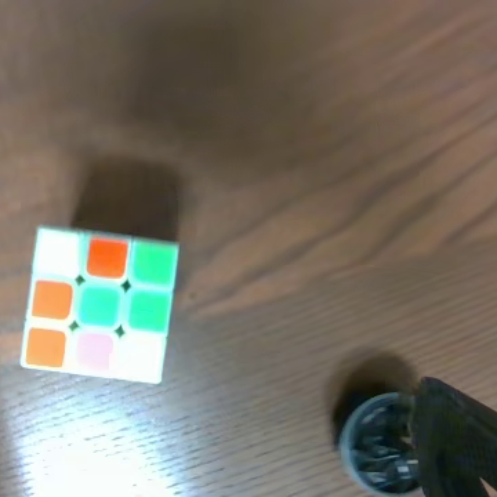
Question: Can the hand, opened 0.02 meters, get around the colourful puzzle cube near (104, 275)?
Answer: nope

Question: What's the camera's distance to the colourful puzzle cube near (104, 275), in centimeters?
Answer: 17.6

